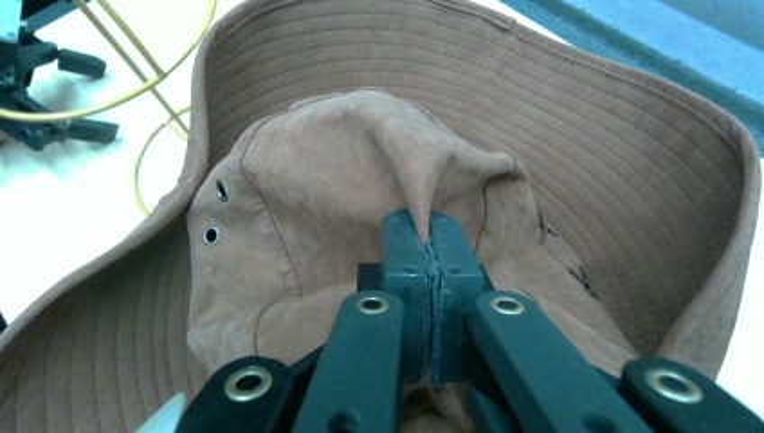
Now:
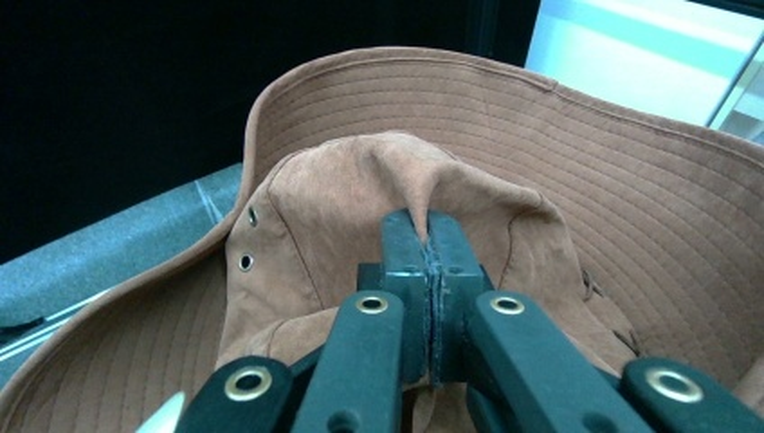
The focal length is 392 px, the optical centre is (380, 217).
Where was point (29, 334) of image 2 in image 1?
out of view
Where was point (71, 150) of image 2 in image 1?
out of view
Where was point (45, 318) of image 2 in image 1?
out of view
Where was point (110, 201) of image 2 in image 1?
out of view
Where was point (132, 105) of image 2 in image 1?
out of view
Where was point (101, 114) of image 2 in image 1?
out of view
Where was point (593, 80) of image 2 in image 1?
out of view
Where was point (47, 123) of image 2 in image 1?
out of view
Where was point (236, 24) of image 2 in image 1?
out of view
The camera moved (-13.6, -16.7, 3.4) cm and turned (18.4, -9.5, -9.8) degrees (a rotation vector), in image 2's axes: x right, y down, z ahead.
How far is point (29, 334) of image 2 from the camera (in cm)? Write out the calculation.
Same point in image 1: out of view, so can't triangulate
Depth ≈ 121.7 cm
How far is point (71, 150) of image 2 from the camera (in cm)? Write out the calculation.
Same point in image 1: out of view, so can't triangulate
Depth ≈ 118.3 cm
